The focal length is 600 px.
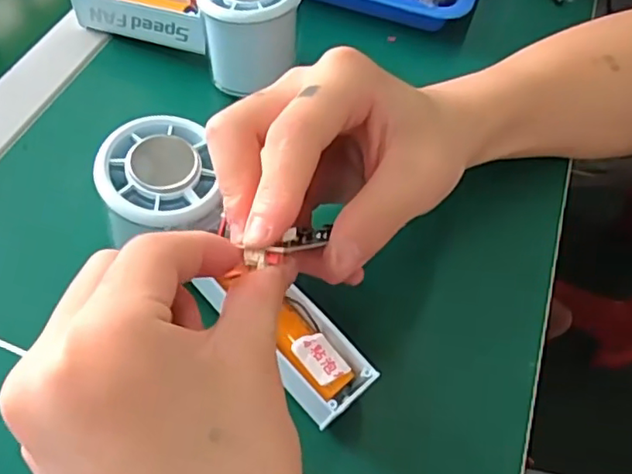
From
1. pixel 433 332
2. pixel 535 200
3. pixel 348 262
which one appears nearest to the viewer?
pixel 348 262

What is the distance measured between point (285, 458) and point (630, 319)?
0.997m

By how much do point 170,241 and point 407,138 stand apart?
11.1 cm

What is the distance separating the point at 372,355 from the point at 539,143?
15.1cm

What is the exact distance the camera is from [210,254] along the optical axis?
192 millimetres

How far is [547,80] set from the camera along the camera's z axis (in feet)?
1.042

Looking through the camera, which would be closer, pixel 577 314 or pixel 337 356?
pixel 337 356

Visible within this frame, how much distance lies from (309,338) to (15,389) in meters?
0.125

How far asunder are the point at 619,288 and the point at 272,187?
912 millimetres

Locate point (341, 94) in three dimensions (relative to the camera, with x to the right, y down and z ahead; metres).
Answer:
(0.008, -0.051, 0.219)

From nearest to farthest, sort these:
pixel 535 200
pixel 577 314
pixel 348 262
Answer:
pixel 348 262, pixel 535 200, pixel 577 314

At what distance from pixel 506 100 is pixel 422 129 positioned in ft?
0.257

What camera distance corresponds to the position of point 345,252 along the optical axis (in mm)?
221

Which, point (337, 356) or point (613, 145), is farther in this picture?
point (613, 145)

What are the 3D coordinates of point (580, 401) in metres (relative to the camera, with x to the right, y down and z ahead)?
(0.481, 0.305, 1.168)

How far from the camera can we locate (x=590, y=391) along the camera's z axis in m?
1.166

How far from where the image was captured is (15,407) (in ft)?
0.466

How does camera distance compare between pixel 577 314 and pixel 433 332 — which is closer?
pixel 433 332

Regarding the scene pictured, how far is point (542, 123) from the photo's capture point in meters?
0.327

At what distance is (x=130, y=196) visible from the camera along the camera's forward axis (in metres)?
0.246

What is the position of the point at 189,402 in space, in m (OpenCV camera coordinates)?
(-0.033, 0.043, 0.151)

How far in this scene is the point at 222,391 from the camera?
6.34 inches

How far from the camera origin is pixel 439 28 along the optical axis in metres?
0.412
